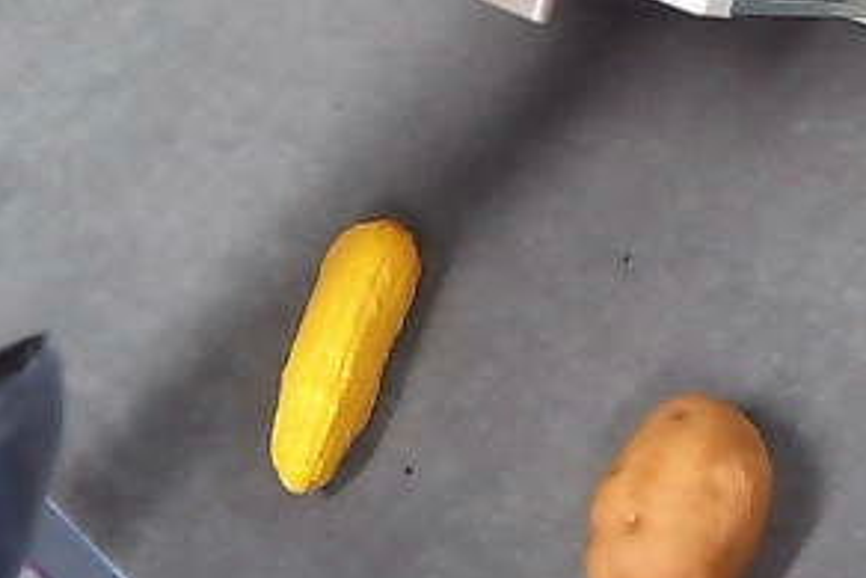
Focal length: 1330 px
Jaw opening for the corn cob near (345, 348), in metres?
0.047m

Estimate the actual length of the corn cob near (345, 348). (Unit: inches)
5.2in

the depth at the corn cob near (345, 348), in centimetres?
61.0cm

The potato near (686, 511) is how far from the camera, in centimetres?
49.3cm

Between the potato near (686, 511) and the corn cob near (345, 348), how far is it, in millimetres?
189mm

